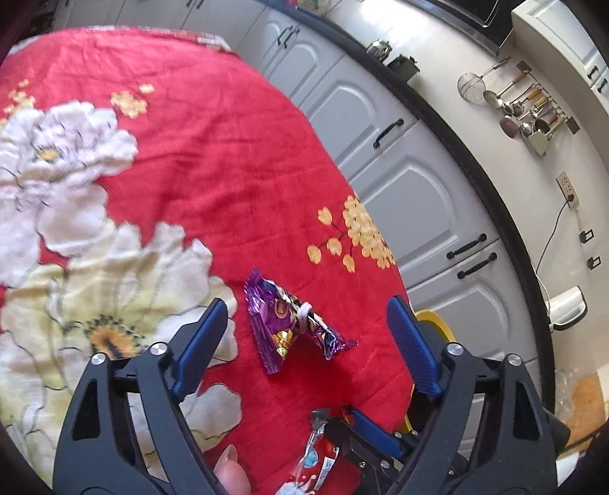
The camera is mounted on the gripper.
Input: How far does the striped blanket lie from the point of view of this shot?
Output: no striped blanket in this image
Input: Depth reading at the purple wrapper?
Output: 13.4 centimeters
Input: How much distance separates the camera from pixel (x=327, y=146)?
Output: 78.8 centimeters
